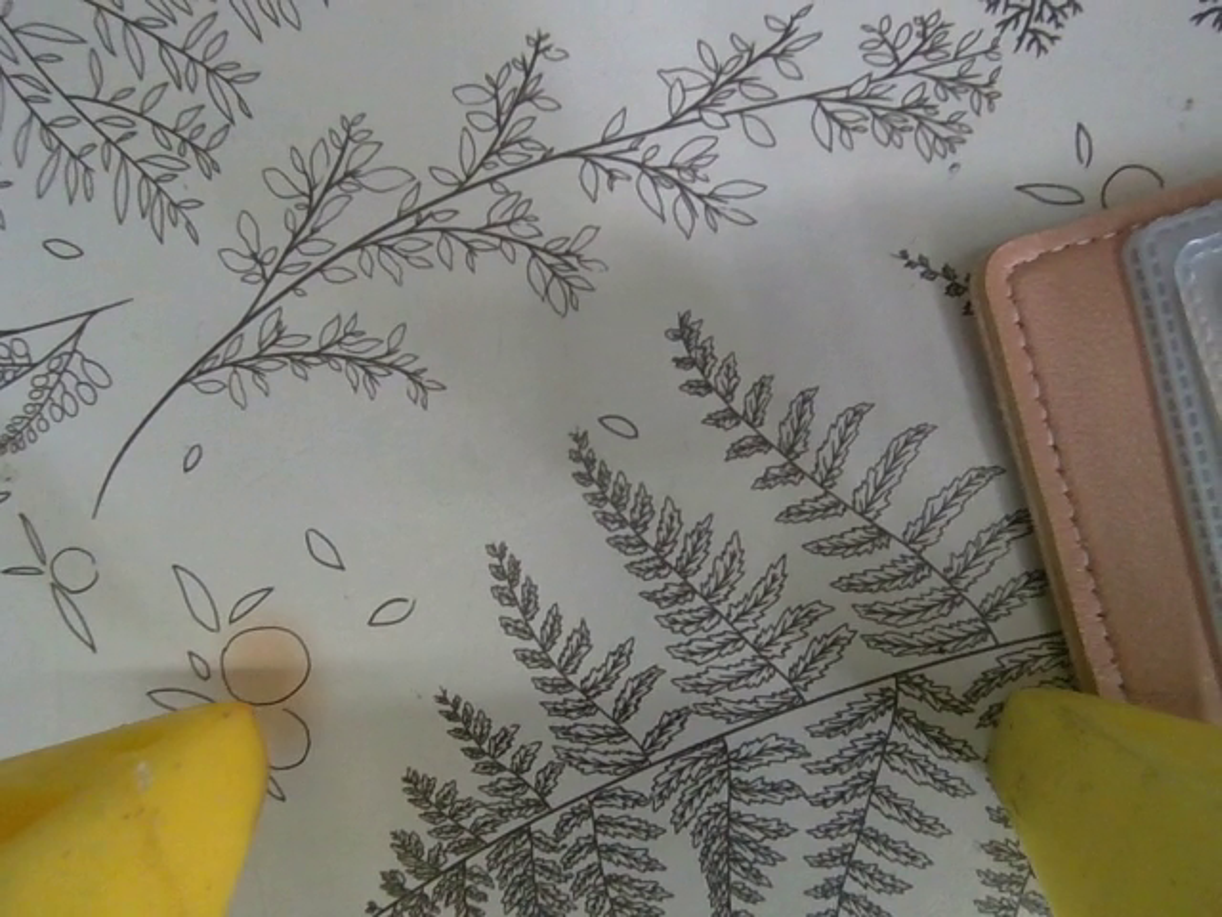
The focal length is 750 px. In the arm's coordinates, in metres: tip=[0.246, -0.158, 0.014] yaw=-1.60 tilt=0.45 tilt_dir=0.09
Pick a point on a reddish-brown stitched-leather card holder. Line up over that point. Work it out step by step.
Reddish-brown stitched-leather card holder: pixel (1058, 316)
Going straight down, the gripper lands at: (633, 723)
Error right in the image: about 0.053 m
Error up in the image: about 0.051 m
Image right, in the arm's axes = (cos(yaw), sin(yaw)) = (cos(-1.60), sin(-1.60)) = (-0.029, -1.000)
Image up, in the arm's axes = (-sin(yaw), cos(yaw)) = (1.000, -0.029)
Move = error right * image right + error up * image up = 0.053 * (-0.029, -1.000) + 0.051 * (1.000, -0.029) = (0.049, -0.054) m
New position = tip + move = (0.246, -0.158) + (0.049, -0.054) = (0.295, -0.212) m
Length of the move = sqrt(0.049^2 + (-0.054)^2) = 0.073 m
Lined up before moving (within 0.02 m)? 0.073 >= 0.02, so no
